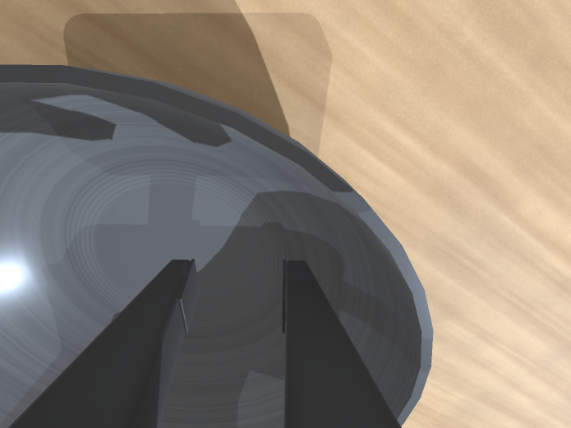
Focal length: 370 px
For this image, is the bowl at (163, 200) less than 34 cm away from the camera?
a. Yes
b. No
a
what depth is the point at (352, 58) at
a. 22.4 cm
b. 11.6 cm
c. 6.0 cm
b
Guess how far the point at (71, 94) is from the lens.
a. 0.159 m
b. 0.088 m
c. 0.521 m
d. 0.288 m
b
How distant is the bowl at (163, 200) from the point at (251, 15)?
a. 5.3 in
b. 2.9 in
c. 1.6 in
b
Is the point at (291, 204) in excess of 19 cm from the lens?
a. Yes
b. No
b
